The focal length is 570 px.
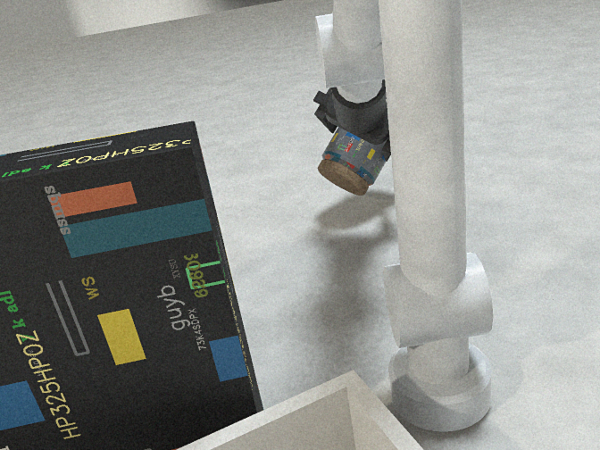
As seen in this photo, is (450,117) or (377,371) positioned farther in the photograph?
(377,371)

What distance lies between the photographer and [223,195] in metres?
0.936

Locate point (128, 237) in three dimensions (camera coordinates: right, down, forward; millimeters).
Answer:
(-97, 7, 324)

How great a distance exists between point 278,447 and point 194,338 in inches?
3.69

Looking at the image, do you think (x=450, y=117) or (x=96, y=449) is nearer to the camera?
(x=450, y=117)

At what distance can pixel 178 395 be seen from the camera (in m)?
0.374

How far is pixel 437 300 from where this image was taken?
0.389m

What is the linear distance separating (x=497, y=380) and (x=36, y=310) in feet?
1.162

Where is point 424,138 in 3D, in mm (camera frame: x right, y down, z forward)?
(75, -52, 339)

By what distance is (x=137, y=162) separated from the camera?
30.7 cm

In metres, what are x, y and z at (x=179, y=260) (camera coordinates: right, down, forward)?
(-0.071, 0.021, 0.334)

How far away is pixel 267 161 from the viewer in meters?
1.062

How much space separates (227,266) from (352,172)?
0.377m

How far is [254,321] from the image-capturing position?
0.599 m

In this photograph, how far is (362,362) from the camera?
1.689 feet

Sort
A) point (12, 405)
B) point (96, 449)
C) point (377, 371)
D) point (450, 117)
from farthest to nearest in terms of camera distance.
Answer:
point (377, 371) > point (96, 449) > point (12, 405) > point (450, 117)

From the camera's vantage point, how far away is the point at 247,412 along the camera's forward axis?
388 millimetres

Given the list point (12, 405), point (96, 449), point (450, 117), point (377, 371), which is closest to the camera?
point (450, 117)

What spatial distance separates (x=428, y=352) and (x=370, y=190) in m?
0.474

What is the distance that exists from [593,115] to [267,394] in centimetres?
84.7

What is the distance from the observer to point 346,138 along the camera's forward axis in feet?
2.411

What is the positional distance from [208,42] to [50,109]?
1.175 m
